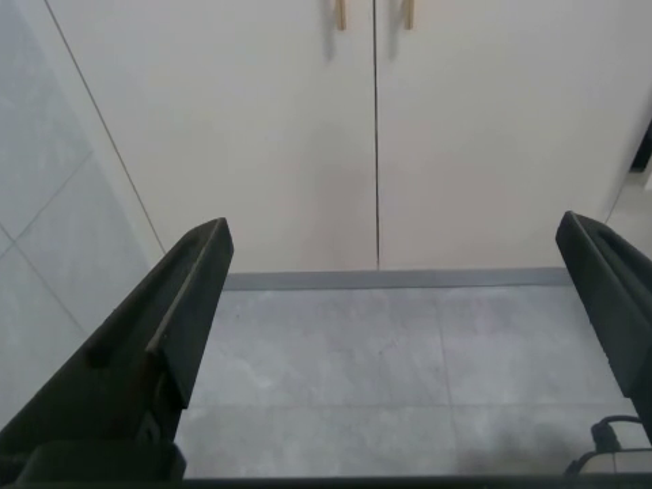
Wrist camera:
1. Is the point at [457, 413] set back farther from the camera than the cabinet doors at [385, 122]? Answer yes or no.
Yes
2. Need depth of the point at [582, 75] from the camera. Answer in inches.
It's roughly 23 in from the lens.
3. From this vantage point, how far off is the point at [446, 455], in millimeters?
Close to 737 mm.
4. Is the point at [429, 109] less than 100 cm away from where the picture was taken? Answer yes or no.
Yes
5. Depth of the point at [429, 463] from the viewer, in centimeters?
Estimated at 73 cm.
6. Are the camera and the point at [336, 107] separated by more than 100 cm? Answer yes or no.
No
